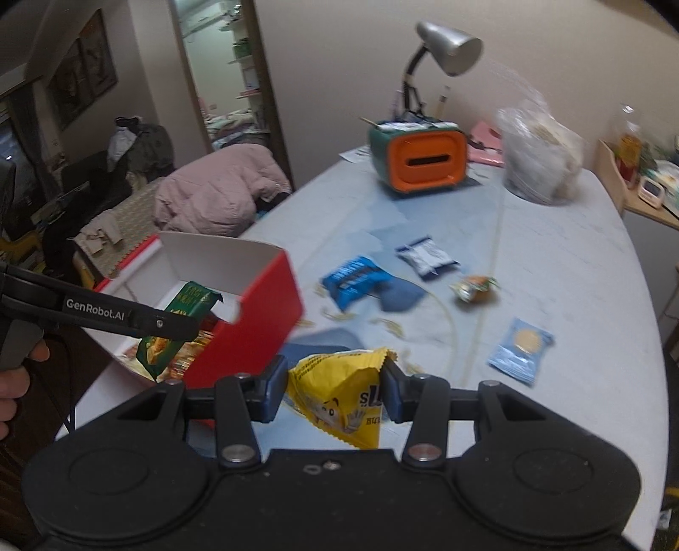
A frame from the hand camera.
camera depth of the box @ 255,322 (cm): 33.7
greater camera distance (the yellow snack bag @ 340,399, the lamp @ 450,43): lamp
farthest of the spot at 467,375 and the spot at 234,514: spot at 467,375
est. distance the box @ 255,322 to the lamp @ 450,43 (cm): 73.0
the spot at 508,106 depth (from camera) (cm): 76.9
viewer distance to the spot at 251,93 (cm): 267.7
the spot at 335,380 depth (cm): 11.9
